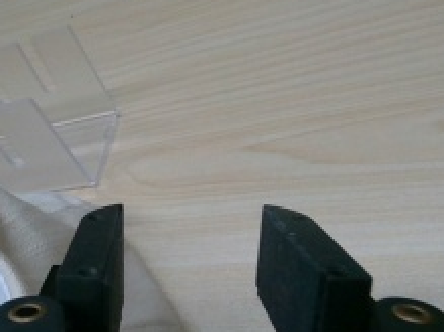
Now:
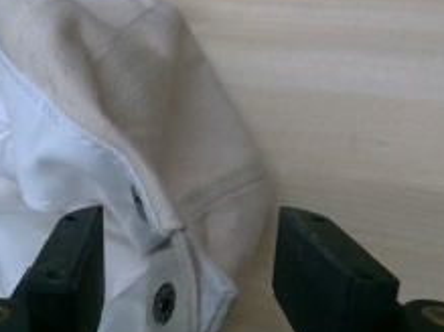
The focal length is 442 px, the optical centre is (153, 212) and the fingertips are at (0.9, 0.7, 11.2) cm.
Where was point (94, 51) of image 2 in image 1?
[5, 217]
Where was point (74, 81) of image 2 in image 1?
out of view
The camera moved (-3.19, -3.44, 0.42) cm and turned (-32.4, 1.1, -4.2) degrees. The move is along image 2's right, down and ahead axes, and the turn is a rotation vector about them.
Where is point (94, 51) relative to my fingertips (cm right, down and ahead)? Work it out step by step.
In image 1: (5, 217)
Lens distortion: small
With the camera's turn undone = (5, 217) rotated by (32.4, -1.1, 4.2) degrees = (-23, -77)
Disparity in y = -77 − 51 = -128 px
Pixels from centre = -77 − 212 = -289 px
Depth = (focal length × move down − pixels from centre × move ahead) ÷ disparity = (442 × (-3.44) − (-289) × 0.42) ÷ (-128) = (-1520.48 − (-121.38)) ÷ (-128) = -1399.1 ÷ (-128) = 10.9 cm
Right of the camera = (x − centre x) × depth ÷ focal length = (94 − 153) × 10.9 ÷ 442 = -1.5 cm
Down from the camera = (y − centre y) × depth ÷ focal length = (51 − 212) × 10.9 ÷ 442 = -4.0 cm
From the fingertips = (right, down, depth) − fingertips = (-1.5, -4.0, 10.9) − (0.9, 0.7, 11.2) = (-2.4, -4.7, -0.3) cm
Would closing now pinch that exact spot? no
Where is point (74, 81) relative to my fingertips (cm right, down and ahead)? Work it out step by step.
In image 1: out of view, so can't triangulate
Estimated depth ≈ 10.3 cm
Right of the camera = (x − centre x) × depth ÷ focal length = (74 − 153) × 10.3 ÷ 442 = -1.8 cm
Down from the camera = (y − centre y) × depth ÷ focal length = (81 − 212) × 10.3 ÷ 442 = -3.1 cm
From the fingertips = (right, down, depth) − fingertips = (-1.8, -3.1, 10.3) − (0.9, 0.7, 11.2) = (-2.7, -3.8, -0.9) cm
Would closing now pinch that exact spot? no
